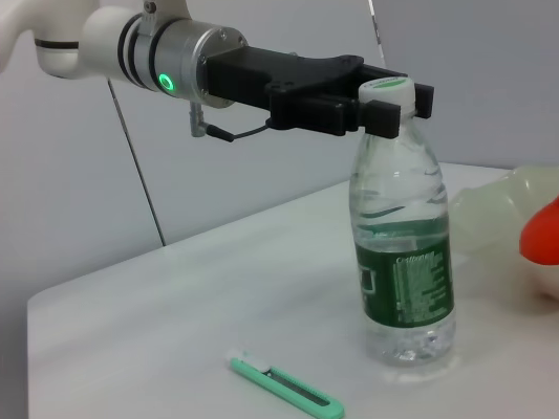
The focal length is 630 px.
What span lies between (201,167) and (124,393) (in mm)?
458

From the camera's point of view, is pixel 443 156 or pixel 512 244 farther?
pixel 443 156

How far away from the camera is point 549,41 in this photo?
682 mm

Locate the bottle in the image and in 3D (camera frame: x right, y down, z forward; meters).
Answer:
[403, 259], at (0.075, 0.030, 0.384)

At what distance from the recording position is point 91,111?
33.18 inches

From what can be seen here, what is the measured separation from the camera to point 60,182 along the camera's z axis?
842mm

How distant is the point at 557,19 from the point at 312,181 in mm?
411

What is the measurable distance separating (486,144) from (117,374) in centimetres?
55.0

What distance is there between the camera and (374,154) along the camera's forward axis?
386mm

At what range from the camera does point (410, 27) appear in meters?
0.884

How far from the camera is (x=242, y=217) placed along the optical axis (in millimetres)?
931

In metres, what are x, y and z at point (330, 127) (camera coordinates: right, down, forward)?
(0.030, -0.048, 0.371)

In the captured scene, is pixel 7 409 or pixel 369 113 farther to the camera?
pixel 7 409

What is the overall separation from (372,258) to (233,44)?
174 millimetres

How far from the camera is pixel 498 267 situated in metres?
0.492

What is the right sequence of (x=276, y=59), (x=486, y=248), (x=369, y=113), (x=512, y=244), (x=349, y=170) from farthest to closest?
(x=349, y=170) → (x=512, y=244) → (x=486, y=248) → (x=276, y=59) → (x=369, y=113)

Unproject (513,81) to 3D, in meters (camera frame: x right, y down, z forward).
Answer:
(0.273, -0.150, 0.747)

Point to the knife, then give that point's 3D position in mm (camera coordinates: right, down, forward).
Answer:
(286, 386), at (5, 118, 424)

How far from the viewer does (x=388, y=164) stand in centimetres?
38.1
